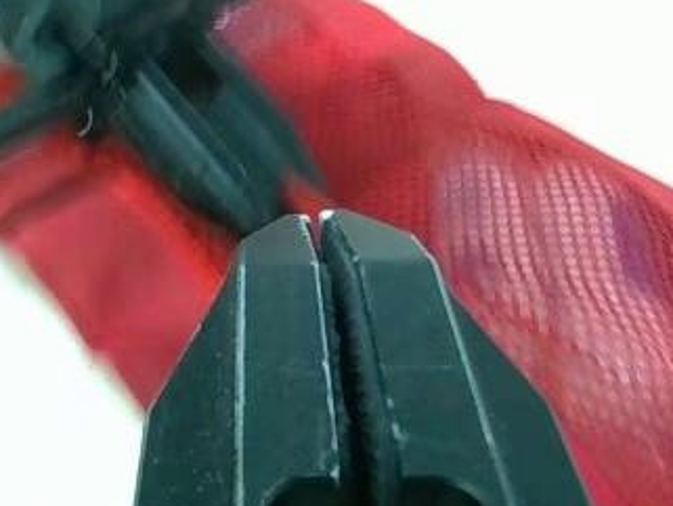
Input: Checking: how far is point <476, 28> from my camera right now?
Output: Somewhere near 0.353 m.
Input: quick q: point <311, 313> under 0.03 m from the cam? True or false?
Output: false
